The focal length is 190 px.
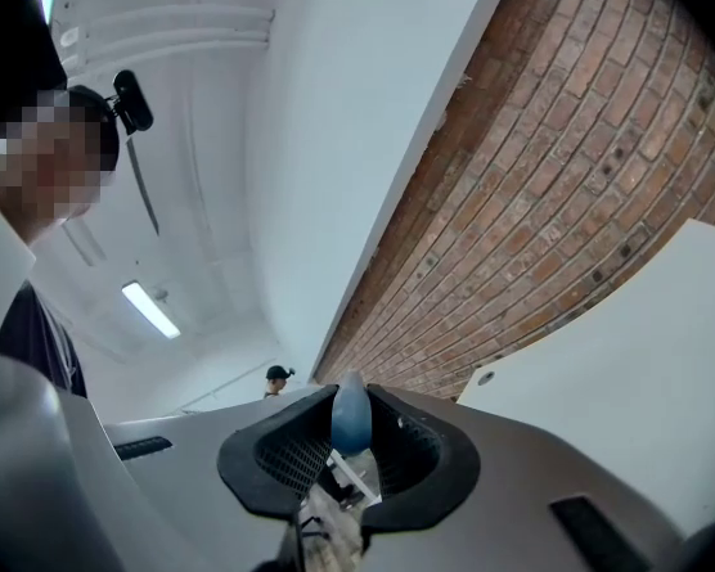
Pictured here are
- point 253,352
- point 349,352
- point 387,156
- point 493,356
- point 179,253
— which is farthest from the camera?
point 253,352

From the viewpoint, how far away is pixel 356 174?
0.677 meters

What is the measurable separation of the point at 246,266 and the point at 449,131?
288.5 centimetres

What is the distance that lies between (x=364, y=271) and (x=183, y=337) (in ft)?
12.663

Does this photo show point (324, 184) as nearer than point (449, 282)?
No

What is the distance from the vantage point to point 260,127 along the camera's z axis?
1.100 metres

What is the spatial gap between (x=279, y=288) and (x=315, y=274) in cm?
94.4

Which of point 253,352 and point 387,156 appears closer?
point 387,156

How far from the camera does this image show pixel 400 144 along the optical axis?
20.03 inches

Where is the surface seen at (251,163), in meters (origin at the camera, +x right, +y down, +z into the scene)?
(-0.923, -1.091, 1.431)

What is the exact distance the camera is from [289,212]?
1.194 m

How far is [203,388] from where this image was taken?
8.146 feet

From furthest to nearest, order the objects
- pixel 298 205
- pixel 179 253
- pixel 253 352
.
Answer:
pixel 253 352 > pixel 179 253 > pixel 298 205

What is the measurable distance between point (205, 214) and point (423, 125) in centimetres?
221.3

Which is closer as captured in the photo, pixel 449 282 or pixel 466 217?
pixel 466 217

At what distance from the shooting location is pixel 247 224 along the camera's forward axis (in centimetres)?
211.3

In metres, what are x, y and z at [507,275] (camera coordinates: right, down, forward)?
(0.472, -0.036, 0.534)

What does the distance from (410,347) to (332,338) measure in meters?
0.894

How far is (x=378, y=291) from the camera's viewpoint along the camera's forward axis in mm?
1016

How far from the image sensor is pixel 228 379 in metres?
2.726

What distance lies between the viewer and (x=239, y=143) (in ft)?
4.539

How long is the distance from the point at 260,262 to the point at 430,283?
2103 millimetres

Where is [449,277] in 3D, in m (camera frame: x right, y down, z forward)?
(0.344, -0.035, 0.695)
